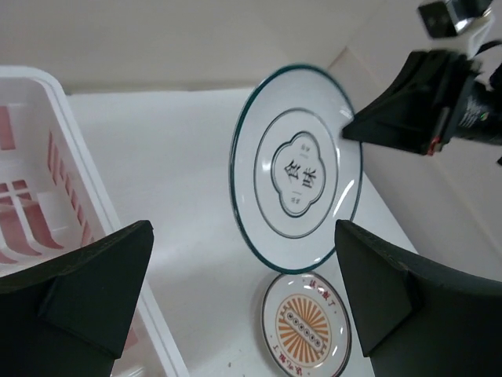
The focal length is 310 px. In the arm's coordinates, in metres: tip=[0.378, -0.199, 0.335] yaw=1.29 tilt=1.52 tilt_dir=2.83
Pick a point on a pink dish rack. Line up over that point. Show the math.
Pink dish rack: at (56, 207)
Going straight down, the gripper lands at: (157, 310)
Gap right in the picture: about -0.120 m
Gap up in the picture: about 0.120 m
Picture right, in the arm's axes = (cos(yaw), sin(yaw)) = (cos(1.29), sin(1.29)) = (0.277, 0.961)
Picture up, in the arm's axes = (-sin(yaw), cos(yaw)) = (-0.961, 0.277)
Move = gap right * picture right + gap up * picture up = -0.120 * (0.277, 0.961) + 0.120 * (-0.961, 0.277) = (-0.149, -0.082) m
Goal = tip + move = (0.378, -0.199) + (-0.149, -0.082) = (0.229, -0.281) m
Distance to move = sqrt((-0.149)^2 + (-0.082)^2) = 0.170 m
Lined up to begin with (within 0.02 m)? 0.170 >= 0.02, so no
